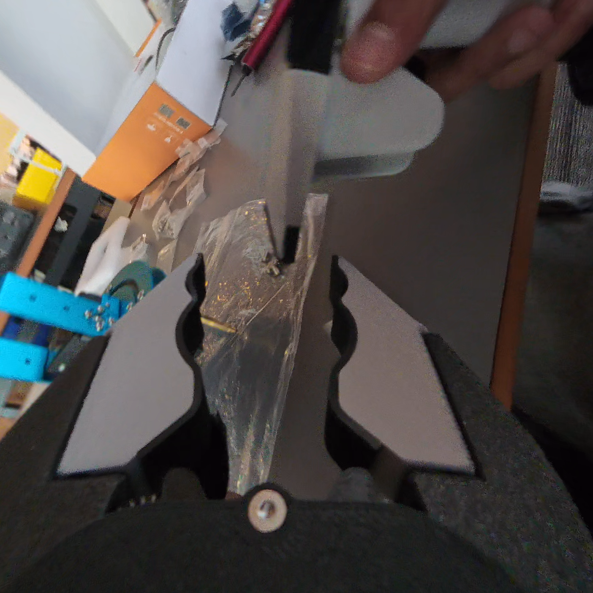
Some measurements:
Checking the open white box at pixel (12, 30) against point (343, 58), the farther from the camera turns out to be the open white box at pixel (12, 30).
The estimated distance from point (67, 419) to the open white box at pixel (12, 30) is 66.9 cm.
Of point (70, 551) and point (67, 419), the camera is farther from point (67, 419).
